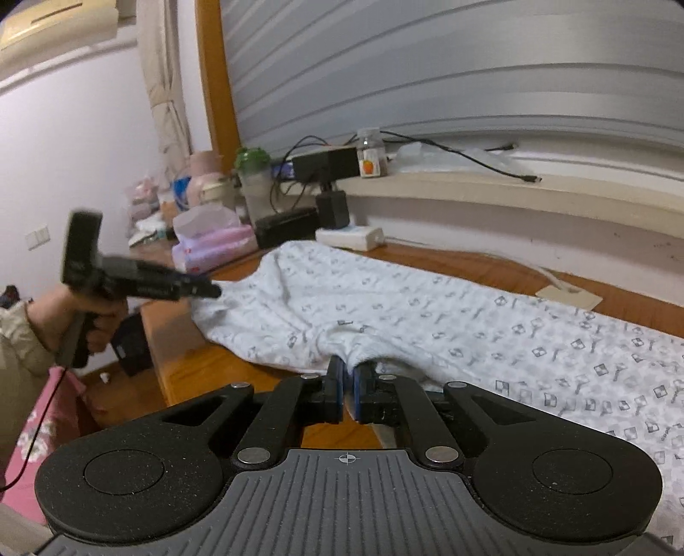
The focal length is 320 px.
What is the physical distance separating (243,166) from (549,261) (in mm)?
663

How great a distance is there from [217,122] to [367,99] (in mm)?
745

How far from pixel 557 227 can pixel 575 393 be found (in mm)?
245

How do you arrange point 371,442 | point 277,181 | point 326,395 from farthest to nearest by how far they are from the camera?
point 277,181 > point 371,442 > point 326,395

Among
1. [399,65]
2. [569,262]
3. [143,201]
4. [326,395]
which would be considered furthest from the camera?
[143,201]

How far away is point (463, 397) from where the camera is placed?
3.20 inches

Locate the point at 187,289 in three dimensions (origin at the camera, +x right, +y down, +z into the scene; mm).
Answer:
(-174, 5, 311)

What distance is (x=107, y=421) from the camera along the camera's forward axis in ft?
3.678

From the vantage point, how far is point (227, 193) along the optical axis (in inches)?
30.75

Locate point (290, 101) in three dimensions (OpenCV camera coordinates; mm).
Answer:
(-162, -510, 769)

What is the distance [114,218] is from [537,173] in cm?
186.4

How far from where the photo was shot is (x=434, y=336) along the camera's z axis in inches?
9.94

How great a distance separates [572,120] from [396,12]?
37.5cm

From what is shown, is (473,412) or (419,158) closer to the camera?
(473,412)

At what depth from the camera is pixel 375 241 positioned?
0.534m

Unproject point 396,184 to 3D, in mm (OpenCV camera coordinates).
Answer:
(72, -155, 470)

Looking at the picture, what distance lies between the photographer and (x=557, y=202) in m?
0.290

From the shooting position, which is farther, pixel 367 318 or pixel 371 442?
pixel 367 318

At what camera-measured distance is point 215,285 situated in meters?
0.353

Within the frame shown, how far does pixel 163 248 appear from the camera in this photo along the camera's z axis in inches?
33.32

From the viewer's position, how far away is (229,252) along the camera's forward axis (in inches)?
22.78

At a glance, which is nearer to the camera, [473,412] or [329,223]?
[473,412]

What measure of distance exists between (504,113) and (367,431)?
1.514ft
